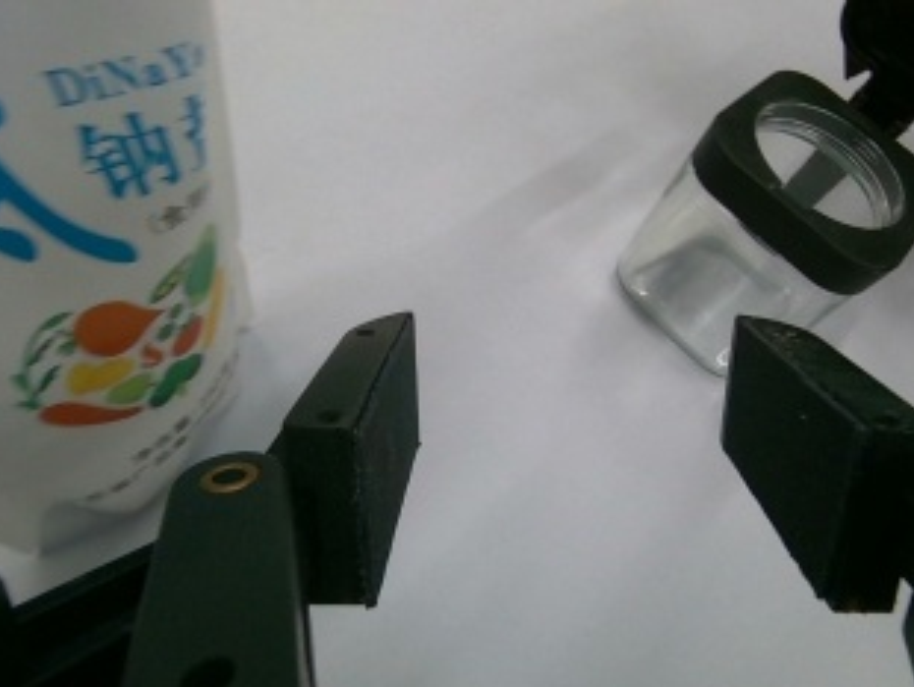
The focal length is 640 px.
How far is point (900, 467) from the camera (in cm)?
7.2
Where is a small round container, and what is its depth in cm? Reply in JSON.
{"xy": [788, 216], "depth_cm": 19.3}
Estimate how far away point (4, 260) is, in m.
0.102
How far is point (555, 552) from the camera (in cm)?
20.5
